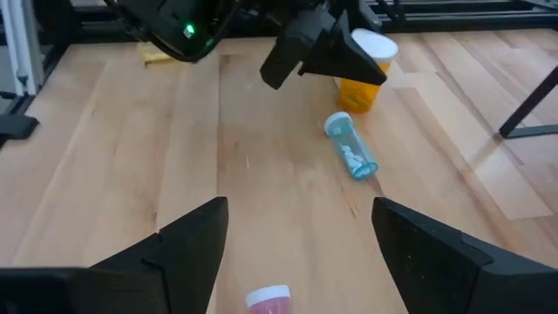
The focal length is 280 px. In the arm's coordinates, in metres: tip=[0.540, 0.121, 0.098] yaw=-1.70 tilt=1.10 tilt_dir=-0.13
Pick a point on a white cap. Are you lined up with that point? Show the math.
White cap: pixel (266, 293)
Going straight down, the gripper lands at: (291, 291)
Error right in the picture: about -0.017 m
Error up in the picture: about -0.008 m
Picture right, in the arm's axes = (cos(yaw), sin(yaw)) = (cos(-1.70), sin(-1.70)) = (-0.129, -0.992)
Picture up, in the arm's axes = (-sin(yaw), cos(yaw)) = (0.992, -0.129)
Move = error right * picture right + error up * picture up = -0.017 * (-0.129, -0.992) + (-0.008) * (0.992, -0.129) = (-0.006, 0.018) m
Target = tip + move = (0.540, 0.121) + (-0.006, 0.018) = (0.534, 0.139) m
Distance to move = sqrt((-0.006)^2 + 0.018^2) = 0.019 m
Lined up (within 0.02 m)? 0.019 < 0.02, so yes
